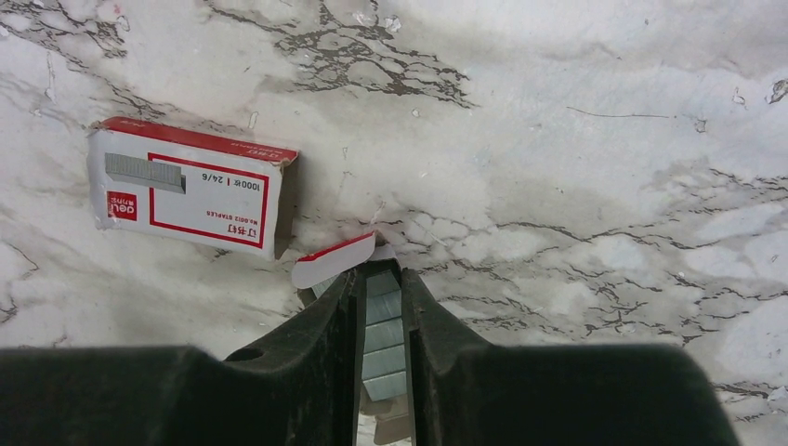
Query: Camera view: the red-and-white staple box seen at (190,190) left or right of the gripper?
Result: With respect to the fingers, the red-and-white staple box is located on the left.
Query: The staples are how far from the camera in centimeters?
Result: From the viewpoint of this photo, the staples are 17.1 centimeters away.
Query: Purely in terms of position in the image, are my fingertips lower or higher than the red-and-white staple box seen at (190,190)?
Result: In the image, the fingertips appear lower than the red-and-white staple box seen at (190,190).
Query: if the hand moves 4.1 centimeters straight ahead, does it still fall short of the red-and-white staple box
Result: No
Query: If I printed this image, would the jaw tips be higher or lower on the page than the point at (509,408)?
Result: In the image, the jaw tips appear higher than the point at (509,408).
